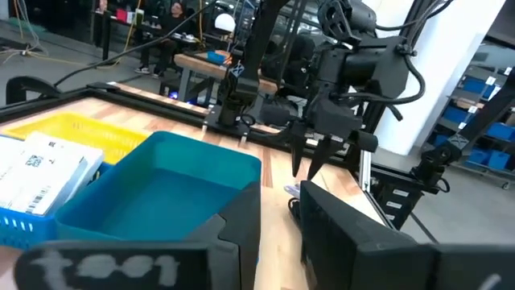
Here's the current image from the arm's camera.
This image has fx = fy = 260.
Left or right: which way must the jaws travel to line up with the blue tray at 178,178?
It's left for the blue tray at 178,178.
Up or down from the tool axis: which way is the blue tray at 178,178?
The gripper should go down.
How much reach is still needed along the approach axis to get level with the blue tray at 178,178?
About 310 millimetres, forward only.
